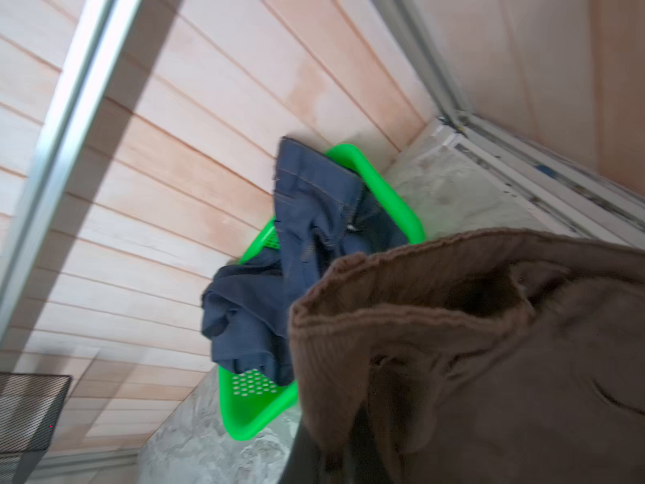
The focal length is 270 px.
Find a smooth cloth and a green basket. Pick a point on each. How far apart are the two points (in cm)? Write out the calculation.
Smooth cloth: pixel (331, 222), depth ~ 36.9 cm
Green basket: pixel (254, 400), depth ~ 39.4 cm
Gap in the image plane ~ 26.5 cm
Depth gap = 39.4 - 36.9 = 2.5 cm
Total distance = sqrt(gap in the image plane**2 + depth gap**2) = sqrt(26.5**2 + 2.5**2) = 26.6 cm
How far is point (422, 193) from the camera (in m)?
0.382
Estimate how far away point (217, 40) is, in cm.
30.6
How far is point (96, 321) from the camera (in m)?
0.495
